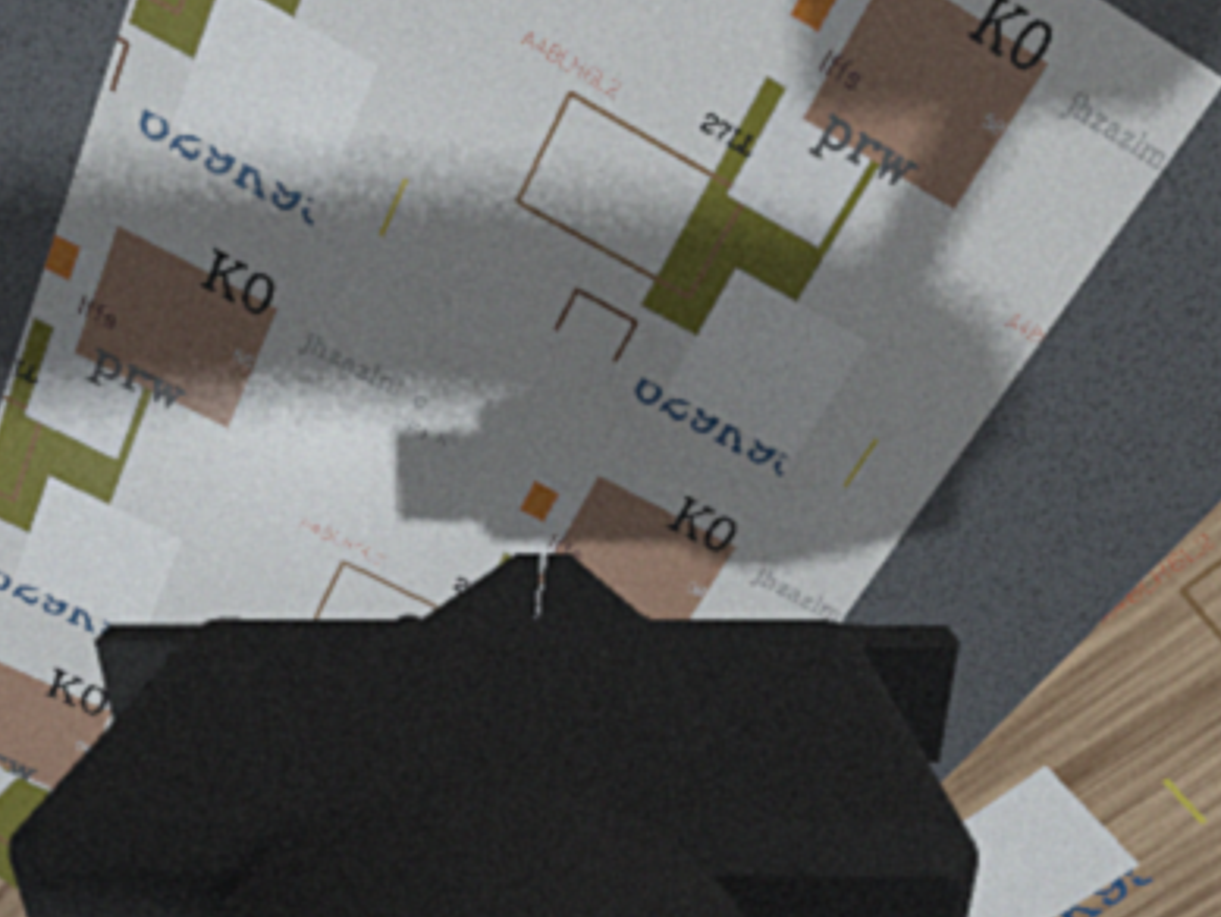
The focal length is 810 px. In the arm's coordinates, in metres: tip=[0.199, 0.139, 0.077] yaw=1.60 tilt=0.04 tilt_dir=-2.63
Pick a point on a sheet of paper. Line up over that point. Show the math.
Sheet of paper: pixel (532, 255)
Where the gripper would land: (552, 509)
Offset right in the picture ≈ -0.003 m
Offset up in the picture ≈ 0.061 m
Picture right, in the arm's axes = (cos(yaw), sin(yaw)) = (cos(1.60), sin(1.60)) = (-0.029, 1.000)
Picture up, in the arm's axes = (-sin(yaw), cos(yaw)) = (-1.000, -0.029)
Move = offset right × picture right + offset up × picture up = -0.003 × (-0.029, 1.000) + 0.061 × (-1.000, -0.029) = (-0.061, -0.005) m
New position = tip + move = (0.199, 0.139) + (-0.061, -0.005) = (0.138, 0.134) m
Length of the move = √((-0.061)² + (-0.005)²) = 0.061 m
Lined up before moving (within 0.02 m)? 0.061 ≥ 0.02, so no
